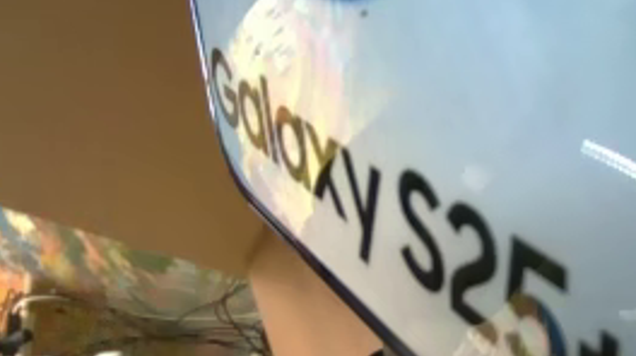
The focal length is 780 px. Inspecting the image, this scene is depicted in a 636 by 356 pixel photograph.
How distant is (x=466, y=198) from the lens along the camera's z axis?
0.178 ft

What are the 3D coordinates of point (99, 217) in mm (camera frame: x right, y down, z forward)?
(-236, 46, 901)

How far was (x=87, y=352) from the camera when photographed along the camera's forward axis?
2355mm

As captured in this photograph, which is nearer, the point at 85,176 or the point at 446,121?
the point at 446,121

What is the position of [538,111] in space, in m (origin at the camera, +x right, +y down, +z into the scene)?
(0.013, -0.004, 0.045)

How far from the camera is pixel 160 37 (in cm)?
82.0

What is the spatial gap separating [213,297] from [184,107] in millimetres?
1804

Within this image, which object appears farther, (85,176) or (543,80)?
(85,176)

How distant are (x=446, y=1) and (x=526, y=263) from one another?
1.8 centimetres

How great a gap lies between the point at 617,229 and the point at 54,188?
0.885m

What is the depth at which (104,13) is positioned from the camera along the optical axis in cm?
80.3

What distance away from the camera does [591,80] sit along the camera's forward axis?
40 mm

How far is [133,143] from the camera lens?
0.868m

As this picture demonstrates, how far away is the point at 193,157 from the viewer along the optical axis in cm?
88.8

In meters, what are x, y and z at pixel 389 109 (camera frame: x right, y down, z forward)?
(0.006, -0.005, 0.062)

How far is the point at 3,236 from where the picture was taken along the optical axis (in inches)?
94.74

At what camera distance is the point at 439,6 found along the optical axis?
5.2 cm

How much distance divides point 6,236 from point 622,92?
8.356ft

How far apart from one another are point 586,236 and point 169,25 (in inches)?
31.64

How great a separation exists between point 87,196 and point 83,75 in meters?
0.136
